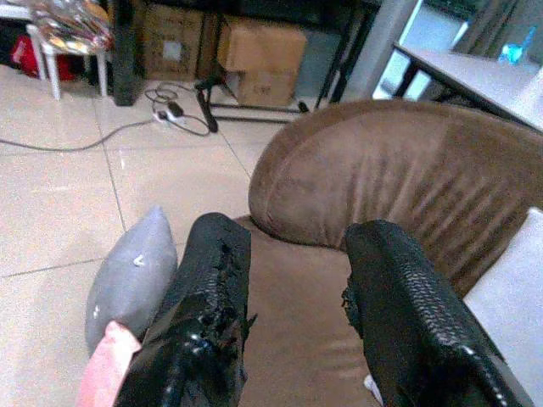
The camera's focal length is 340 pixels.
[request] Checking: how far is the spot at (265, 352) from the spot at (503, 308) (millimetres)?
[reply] about 352mm
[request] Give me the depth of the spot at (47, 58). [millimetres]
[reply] about 1481mm
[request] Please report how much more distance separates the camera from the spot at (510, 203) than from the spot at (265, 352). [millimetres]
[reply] about 91mm
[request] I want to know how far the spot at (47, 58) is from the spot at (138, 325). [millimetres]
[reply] about 1429mm
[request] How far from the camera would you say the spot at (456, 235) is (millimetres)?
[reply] about 675mm
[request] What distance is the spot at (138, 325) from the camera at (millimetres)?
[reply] about 585mm
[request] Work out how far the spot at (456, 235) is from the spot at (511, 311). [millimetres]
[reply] about 217mm
